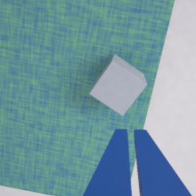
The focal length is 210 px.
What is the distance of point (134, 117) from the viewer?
0.343m

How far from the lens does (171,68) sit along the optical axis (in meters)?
0.308

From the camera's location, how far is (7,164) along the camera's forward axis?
0.411 m

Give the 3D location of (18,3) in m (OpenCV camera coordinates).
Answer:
(-0.115, -0.139, 0.303)

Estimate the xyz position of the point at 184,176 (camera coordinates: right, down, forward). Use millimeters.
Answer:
(153, 137, 374)

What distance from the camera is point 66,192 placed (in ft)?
1.368

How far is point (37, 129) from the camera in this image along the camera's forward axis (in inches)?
14.81

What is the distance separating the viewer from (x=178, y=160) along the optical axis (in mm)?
363

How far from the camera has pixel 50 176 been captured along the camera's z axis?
0.408m

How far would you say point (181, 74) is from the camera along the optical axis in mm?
309

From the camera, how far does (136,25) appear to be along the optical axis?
290 millimetres
